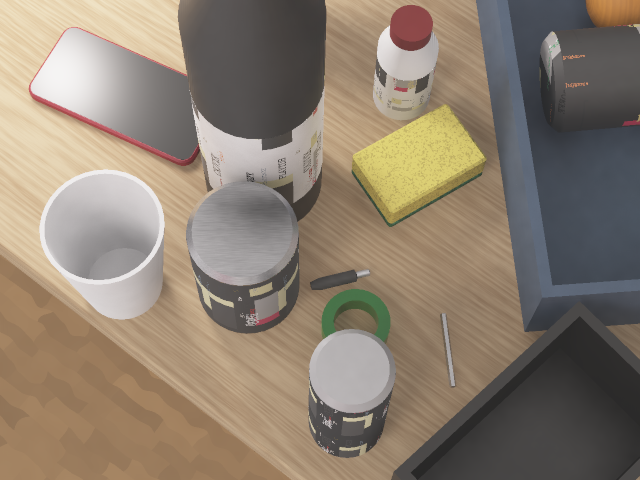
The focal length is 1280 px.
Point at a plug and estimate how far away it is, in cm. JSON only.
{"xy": [338, 279], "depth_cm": 93.1}
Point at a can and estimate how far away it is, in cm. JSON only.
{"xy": [245, 256], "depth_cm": 82.9}
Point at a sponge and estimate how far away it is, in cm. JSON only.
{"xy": [418, 165], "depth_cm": 94.4}
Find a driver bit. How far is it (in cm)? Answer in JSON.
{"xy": [448, 350], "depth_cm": 91.7}
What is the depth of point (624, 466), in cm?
88.8
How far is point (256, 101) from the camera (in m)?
0.764
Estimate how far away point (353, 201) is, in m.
0.965
